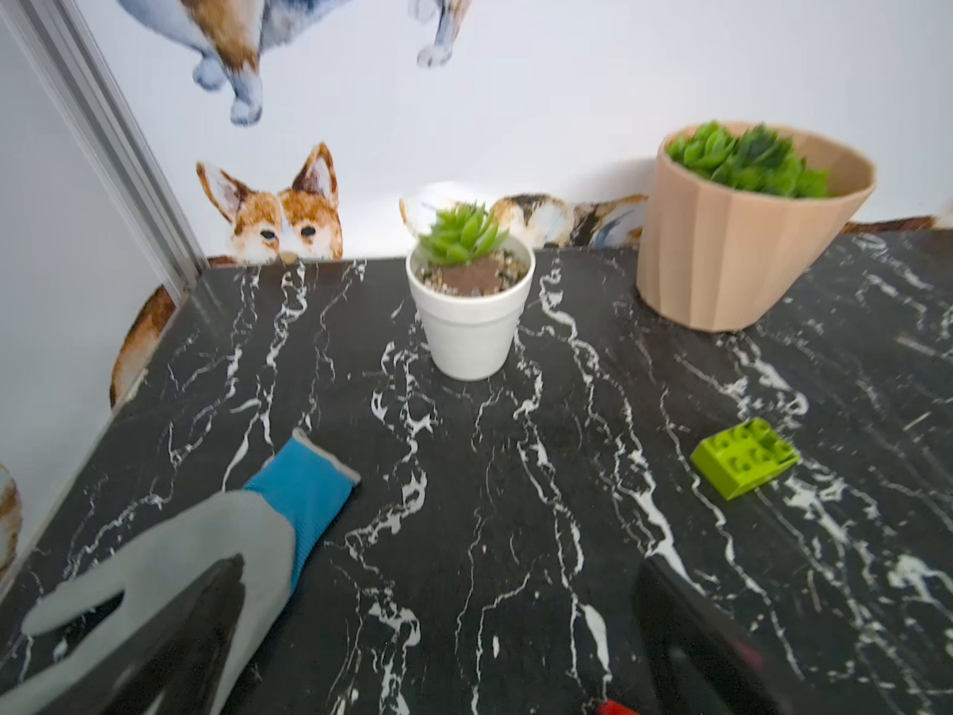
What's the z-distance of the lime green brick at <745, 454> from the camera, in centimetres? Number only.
25.4

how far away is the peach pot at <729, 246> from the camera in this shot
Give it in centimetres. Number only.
28.5

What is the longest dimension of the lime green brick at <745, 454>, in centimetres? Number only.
5.2

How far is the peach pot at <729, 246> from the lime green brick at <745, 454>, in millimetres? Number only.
135

